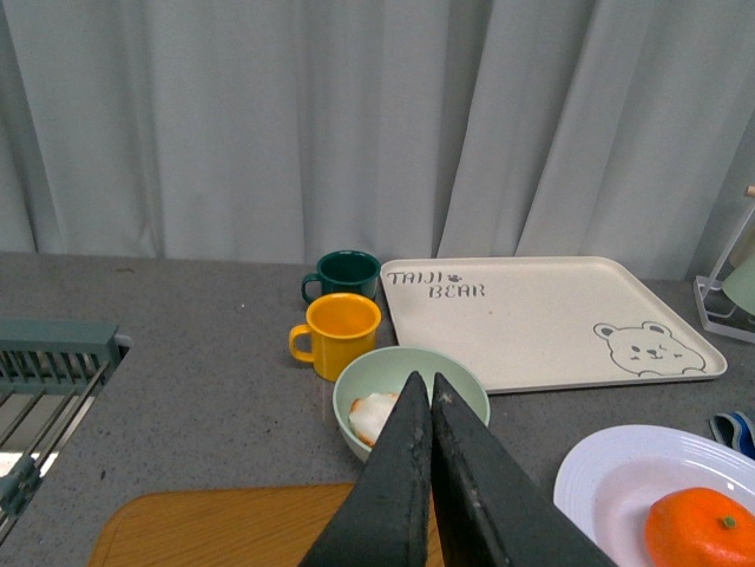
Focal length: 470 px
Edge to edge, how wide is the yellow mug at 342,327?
75 mm

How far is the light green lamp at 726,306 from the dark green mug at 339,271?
535 mm

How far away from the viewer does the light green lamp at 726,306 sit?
644 mm

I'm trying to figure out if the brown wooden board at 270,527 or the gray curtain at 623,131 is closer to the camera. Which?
the brown wooden board

